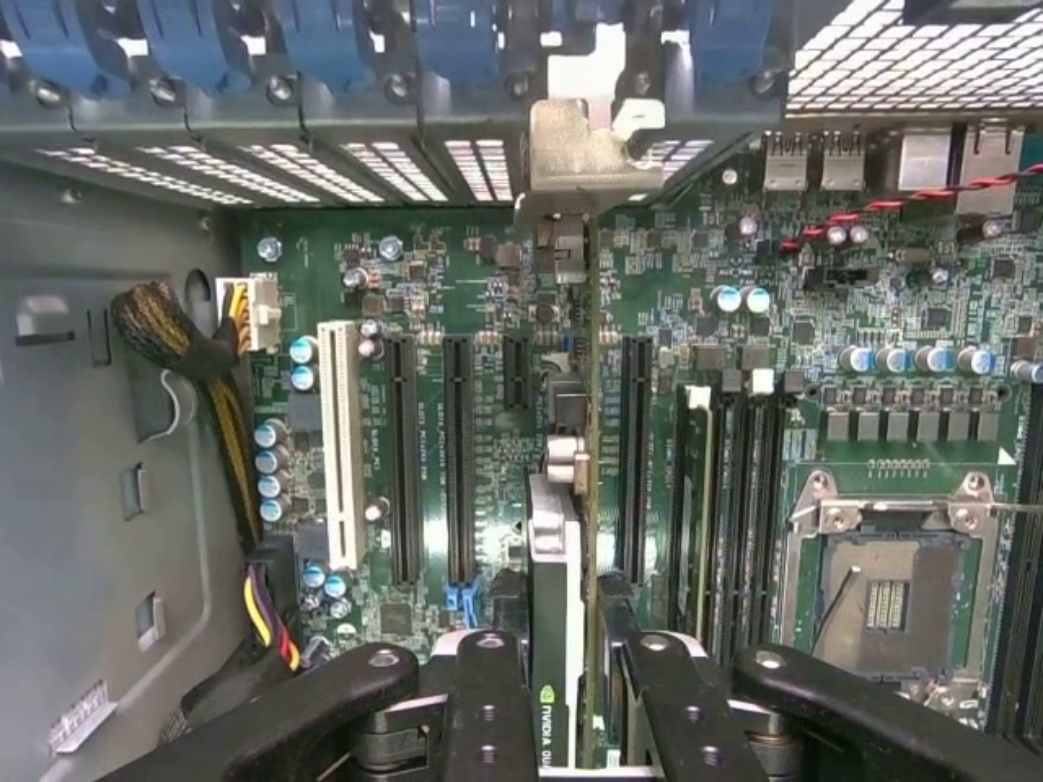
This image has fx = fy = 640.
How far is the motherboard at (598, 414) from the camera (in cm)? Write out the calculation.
True size ~ 27.7 cm
Edge pixels: (251, 382), (1022, 454)
Apparent size = sqrt((1022 - 251)**2 + (454 - 382)**2) = 774 px
Distance = focal length * true size / apparent size = 640 * 27.7 / 774 = 22.9 cm
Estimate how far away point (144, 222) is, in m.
0.178
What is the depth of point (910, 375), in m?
0.223
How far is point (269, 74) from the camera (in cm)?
10.6
